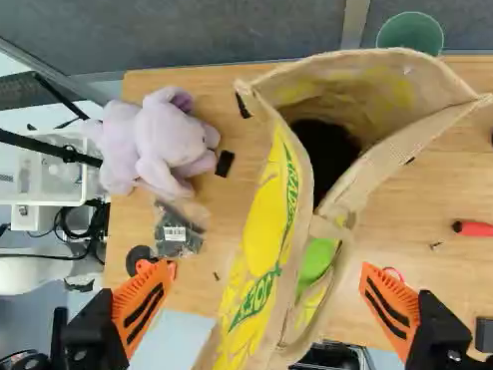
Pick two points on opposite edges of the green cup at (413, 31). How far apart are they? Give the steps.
Actual size ≈ 9.6 cm
Opposite edges: (381, 27), (444, 36)
Apparent size = √((444 − 381)² + (36 − 27)²) = 64 px
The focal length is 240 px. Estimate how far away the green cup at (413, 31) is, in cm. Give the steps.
Distance = focal length × actual size / apparent size = 240 × 9.6 / 64 = 36.0 cm
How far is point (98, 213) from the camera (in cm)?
90.3
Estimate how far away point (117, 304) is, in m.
0.13
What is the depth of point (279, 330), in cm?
24.5
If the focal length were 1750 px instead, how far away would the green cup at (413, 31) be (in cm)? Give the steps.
Distance = focal length × actual size / apparent size = 1750 × 9.6 / 64 = 262.5 cm
